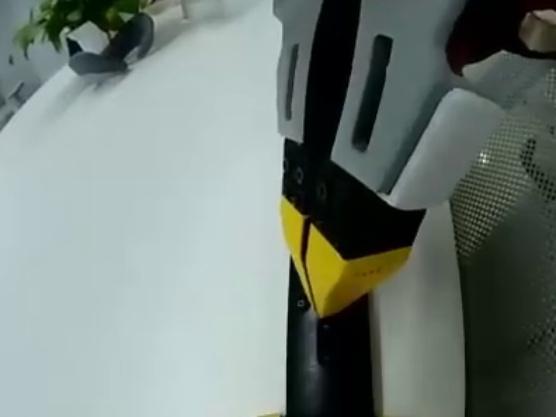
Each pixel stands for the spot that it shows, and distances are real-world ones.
1. need distance the point at x=108, y=211 to the point at x=235, y=190
Tell me briefly.
Somewhere around 11.1 centimetres.
2. Of the point at x=386, y=271 and the point at x=108, y=211, which lies nearer to the camera? Tell me briefly.
The point at x=386, y=271 is in front.
3. In this picture, how far from the camera is the point at x=235, y=190? Tell me briefly.
The camera is 20.1 centimetres from the point at x=235, y=190.
4. What distance is the point at x=264, y=149 from the camera at? Tell me briefly.
Somewhere near 22.2 centimetres.
